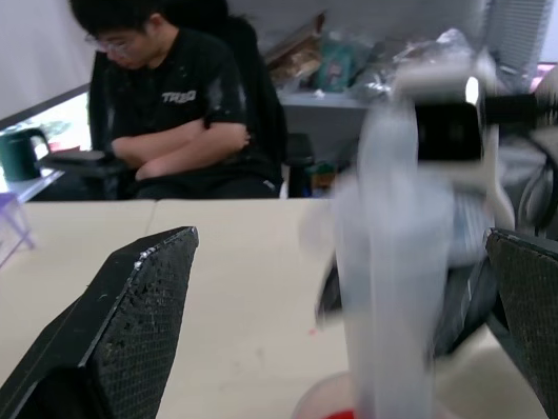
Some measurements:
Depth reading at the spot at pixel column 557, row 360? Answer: 7.1 cm.
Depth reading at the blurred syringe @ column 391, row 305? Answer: 13.2 cm.
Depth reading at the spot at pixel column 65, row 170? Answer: 104.5 cm.
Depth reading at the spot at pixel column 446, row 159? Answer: 18.5 cm.
